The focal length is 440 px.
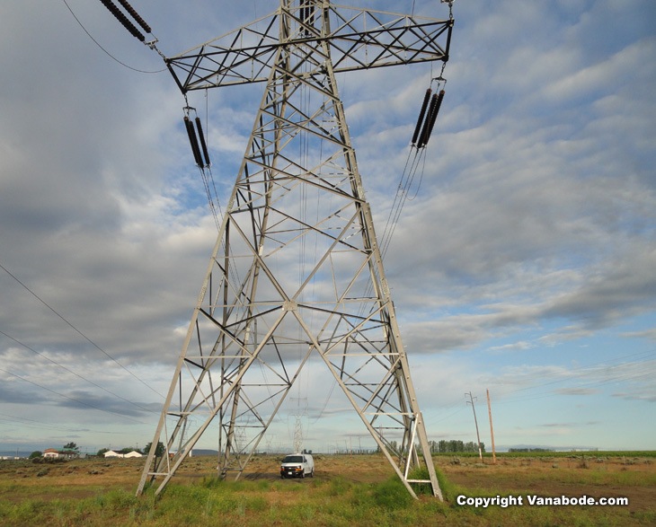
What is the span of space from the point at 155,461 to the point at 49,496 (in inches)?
263

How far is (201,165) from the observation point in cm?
2020

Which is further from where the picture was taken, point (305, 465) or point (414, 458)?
point (305, 465)

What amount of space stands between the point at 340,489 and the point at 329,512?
5.23m

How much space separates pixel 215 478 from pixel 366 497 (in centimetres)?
753

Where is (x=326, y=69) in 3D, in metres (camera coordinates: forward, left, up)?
(19.89, 0.06, 8.82)

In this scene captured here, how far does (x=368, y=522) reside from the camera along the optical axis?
13086 millimetres

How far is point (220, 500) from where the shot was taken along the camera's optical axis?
51.4ft

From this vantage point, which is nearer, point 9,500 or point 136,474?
point 9,500

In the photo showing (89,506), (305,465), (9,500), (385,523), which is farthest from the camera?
(305,465)

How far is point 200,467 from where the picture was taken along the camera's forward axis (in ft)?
159

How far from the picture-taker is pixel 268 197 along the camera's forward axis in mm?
20031

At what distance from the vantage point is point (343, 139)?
18344mm

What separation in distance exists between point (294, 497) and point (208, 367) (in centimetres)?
657

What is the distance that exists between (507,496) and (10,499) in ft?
68.0

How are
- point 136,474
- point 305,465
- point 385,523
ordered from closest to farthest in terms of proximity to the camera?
point 385,523, point 305,465, point 136,474

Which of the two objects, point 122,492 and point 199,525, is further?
point 122,492

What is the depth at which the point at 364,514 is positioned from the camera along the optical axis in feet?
45.5

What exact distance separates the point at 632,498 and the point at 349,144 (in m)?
19.2

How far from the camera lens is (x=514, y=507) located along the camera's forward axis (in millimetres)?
14695

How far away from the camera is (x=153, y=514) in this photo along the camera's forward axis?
13555mm

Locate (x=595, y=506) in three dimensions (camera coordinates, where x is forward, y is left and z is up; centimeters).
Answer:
(1620, -990, -901)

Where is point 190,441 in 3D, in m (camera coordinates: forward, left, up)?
(14.87, 4.65, -6.04)
